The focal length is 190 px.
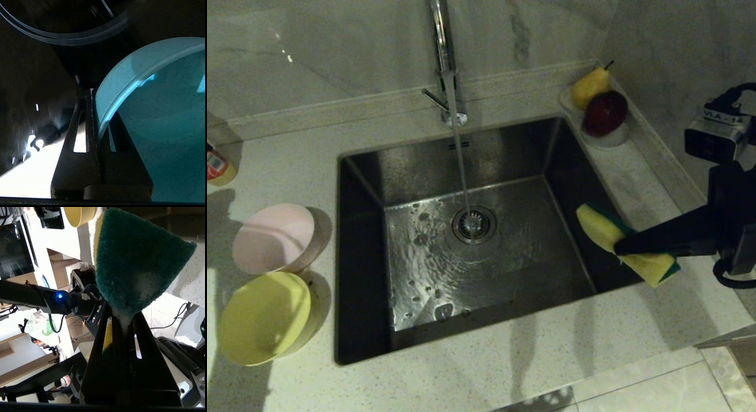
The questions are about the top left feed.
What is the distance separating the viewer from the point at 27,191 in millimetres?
207

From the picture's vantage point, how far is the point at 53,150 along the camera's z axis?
206 mm

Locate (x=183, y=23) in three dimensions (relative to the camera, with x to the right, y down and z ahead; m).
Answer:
(0.080, -0.080, 0.201)

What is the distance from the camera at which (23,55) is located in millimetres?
193

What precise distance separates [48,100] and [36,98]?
14 mm

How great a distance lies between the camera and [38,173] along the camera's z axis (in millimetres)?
205

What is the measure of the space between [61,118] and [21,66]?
2.84 inches

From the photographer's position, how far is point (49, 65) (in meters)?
0.196

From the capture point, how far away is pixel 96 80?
200 mm

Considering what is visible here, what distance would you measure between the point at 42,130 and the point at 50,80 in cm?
5.6

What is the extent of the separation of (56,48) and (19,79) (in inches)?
2.11

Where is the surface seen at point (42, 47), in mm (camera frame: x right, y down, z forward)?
(-65, -59, 194)

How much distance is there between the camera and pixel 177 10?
19.9 centimetres

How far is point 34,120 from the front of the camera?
7.88 inches

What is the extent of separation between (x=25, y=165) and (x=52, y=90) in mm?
94

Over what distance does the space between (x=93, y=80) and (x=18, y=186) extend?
15.2 centimetres

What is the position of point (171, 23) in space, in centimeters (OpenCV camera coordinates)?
(6.8, -8.0, 20.0)

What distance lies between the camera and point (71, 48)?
196 millimetres
